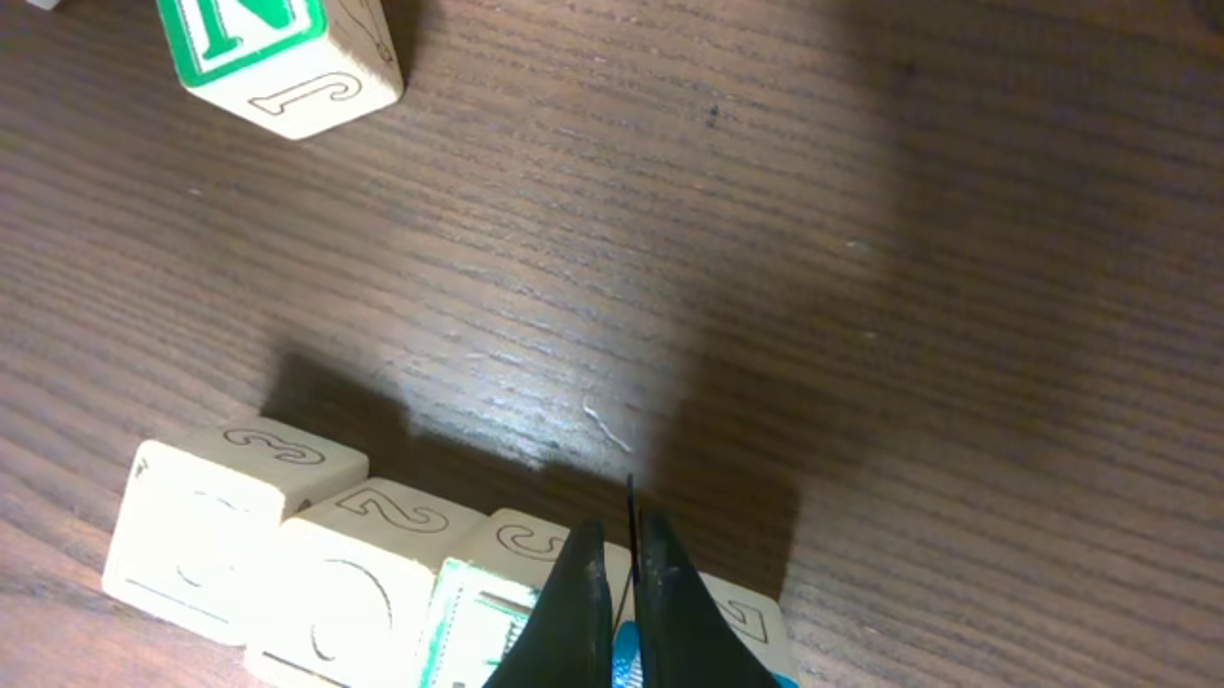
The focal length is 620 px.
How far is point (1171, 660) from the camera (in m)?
0.11
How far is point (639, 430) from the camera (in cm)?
12.7
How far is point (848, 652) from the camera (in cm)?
12.2
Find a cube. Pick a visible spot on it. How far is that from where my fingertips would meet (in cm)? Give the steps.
Where the fingertips would meet: at (604, 568), depth: about 9.5 cm
Cube: at (218, 484), depth: about 10.7 cm
Ahead = object depth - fingertip depth = 10.7 - 9.5 = 1.2 cm
Right of the fingertips: about -6.7 cm
Down from the fingertips: about -1.0 cm
Distance = sqrt(ahead^2 + right^2 + down^2) = sqrt(1.2^2 + (-6.7)^2 + (-1.0)^2) = 6.9 cm
